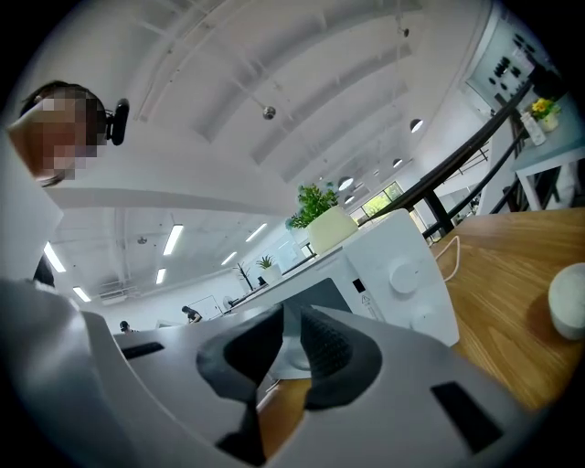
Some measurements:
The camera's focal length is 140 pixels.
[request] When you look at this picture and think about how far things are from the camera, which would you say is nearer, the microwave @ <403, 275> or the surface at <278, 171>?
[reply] the microwave @ <403, 275>
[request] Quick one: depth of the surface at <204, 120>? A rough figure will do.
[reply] approx. 5 feet
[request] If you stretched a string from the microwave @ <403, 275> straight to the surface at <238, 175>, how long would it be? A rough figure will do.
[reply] approx. 8 feet
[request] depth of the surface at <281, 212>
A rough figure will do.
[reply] approx. 10 feet
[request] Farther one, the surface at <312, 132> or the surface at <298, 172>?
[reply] the surface at <298, 172>
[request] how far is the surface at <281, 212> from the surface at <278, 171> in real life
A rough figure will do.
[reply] approx. 5 feet
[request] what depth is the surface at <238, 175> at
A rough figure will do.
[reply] approx. 7 feet
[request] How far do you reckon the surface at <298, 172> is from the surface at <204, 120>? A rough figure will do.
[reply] approx. 10 feet
